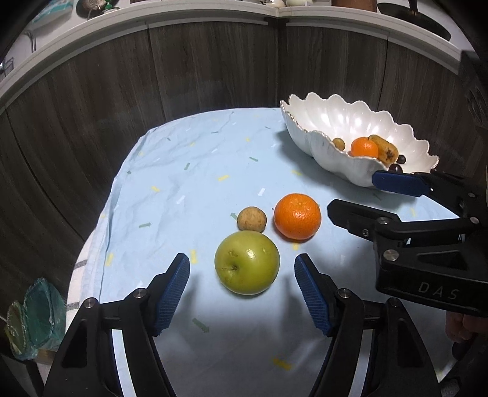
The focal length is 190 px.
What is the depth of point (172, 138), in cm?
32.8
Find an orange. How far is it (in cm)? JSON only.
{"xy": [297, 214], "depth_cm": 15.8}
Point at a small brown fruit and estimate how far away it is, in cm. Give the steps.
Location: (251, 218)
Opposite edges: (237, 217), (266, 220)
Size in the image = √((266 − 237)² + (220 − 217)²) = 29 px
Actual size ≈ 2.7 cm
Depth = focal length × actual size ÷ size in the image = 190 × 2.7 ÷ 29 = 17.7 cm
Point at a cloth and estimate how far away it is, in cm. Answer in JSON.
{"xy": [195, 170], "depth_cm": 25.2}
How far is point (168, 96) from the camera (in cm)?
39.8
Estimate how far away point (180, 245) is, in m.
0.17
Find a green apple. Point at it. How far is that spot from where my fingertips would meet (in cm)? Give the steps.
Where the fingertips would meet: pixel (241, 256), depth ≈ 13.1 cm
Green apple: pixel (246, 258), depth ≈ 11.9 cm
Forward = object depth − fingertip depth = 11.9 − 13.1 = -1.2 cm
Right of the fingertips ≈ 0.3 cm
Down from the fingertips ≈ -0.1 cm
Total distance = √(forward² + right² + down²) = √((-1.2)² + 0.3² + (-0.1)²) = 1.2 cm
